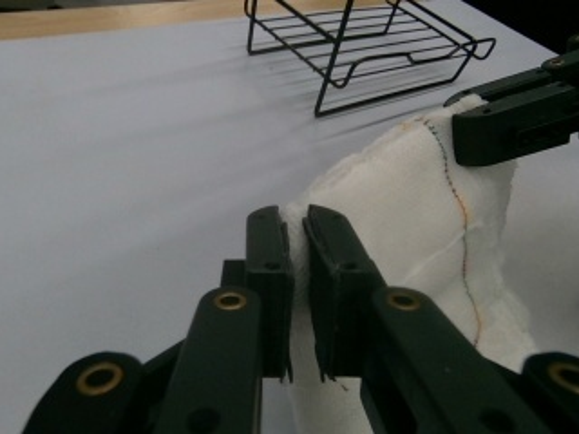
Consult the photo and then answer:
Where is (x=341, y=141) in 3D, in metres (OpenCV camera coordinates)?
(0.040, -0.060, 0.318)

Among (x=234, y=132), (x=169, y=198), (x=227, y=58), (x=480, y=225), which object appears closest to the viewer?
(x=480, y=225)

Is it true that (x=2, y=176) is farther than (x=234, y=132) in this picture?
No

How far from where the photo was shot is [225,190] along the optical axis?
0.25 metres

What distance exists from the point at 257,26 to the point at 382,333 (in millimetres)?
425

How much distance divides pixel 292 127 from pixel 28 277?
213mm

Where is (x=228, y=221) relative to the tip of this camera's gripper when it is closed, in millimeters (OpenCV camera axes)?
(-36, -5, 123)

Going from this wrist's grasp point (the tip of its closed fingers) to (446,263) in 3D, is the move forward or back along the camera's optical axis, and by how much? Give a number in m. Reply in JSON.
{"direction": "forward", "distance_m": 0.041}

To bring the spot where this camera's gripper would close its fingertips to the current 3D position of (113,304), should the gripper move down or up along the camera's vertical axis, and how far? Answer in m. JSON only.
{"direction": "down", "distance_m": 0.036}

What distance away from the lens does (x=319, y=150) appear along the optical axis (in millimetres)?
305

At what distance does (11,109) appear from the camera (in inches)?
10.05

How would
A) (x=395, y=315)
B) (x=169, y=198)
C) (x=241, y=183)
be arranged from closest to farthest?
1. (x=395, y=315)
2. (x=169, y=198)
3. (x=241, y=183)

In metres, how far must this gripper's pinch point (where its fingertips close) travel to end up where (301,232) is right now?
0.008

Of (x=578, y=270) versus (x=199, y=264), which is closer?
(x=199, y=264)

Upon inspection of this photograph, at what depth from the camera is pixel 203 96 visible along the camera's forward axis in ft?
1.04

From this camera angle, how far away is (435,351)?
2.34 inches

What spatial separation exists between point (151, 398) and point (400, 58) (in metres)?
0.46

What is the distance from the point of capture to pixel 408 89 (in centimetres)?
39.9

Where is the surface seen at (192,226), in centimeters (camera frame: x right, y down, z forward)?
(-5.7, 0.6, 22.8)

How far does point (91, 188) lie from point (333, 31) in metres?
0.34

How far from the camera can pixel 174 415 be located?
47 millimetres

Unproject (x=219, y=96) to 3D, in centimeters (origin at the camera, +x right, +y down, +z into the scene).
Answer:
(-5.8, -10.0, 32.1)

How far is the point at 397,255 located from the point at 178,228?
0.14 metres

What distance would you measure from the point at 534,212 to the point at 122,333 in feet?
0.99

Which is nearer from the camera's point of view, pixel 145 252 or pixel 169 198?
pixel 145 252

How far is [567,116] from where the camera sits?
0.499 feet

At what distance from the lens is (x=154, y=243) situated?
21.4 centimetres
